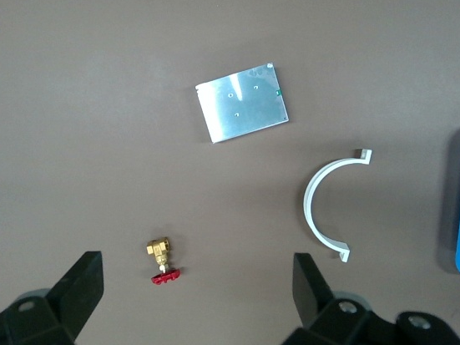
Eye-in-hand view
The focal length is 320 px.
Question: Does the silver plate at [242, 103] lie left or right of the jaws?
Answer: right

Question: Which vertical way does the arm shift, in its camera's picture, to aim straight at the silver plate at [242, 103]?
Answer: up

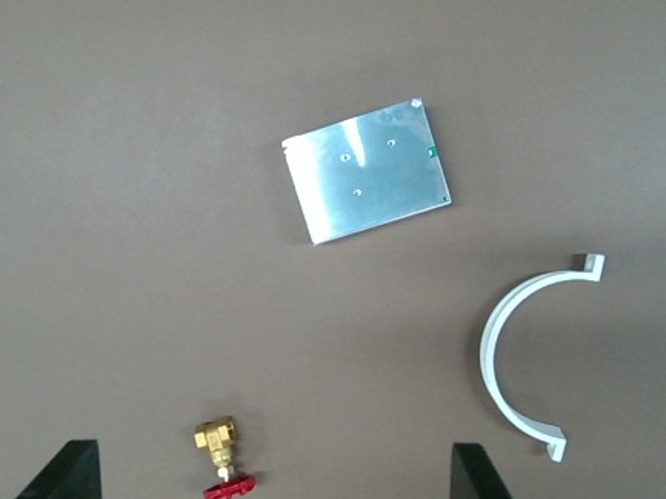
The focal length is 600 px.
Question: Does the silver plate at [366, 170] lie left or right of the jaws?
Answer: right

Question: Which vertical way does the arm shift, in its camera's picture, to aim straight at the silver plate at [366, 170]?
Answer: up

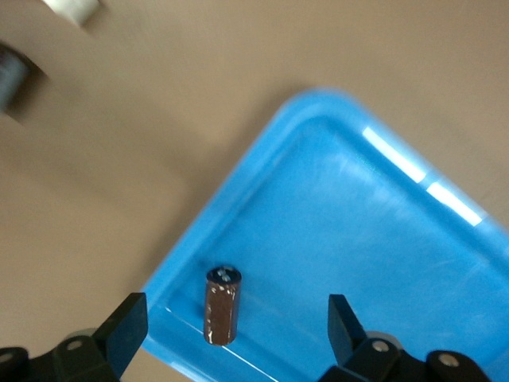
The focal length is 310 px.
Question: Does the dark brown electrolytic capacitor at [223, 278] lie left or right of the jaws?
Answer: left

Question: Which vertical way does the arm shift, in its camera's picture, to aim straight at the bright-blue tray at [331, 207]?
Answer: up

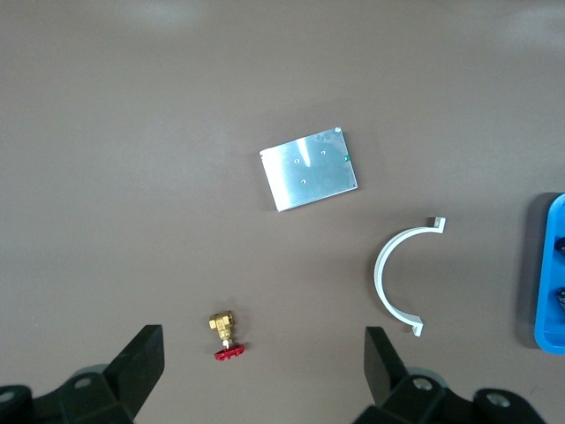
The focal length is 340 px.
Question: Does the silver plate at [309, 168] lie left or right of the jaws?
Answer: right

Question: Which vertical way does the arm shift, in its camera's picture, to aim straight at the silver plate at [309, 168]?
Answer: up

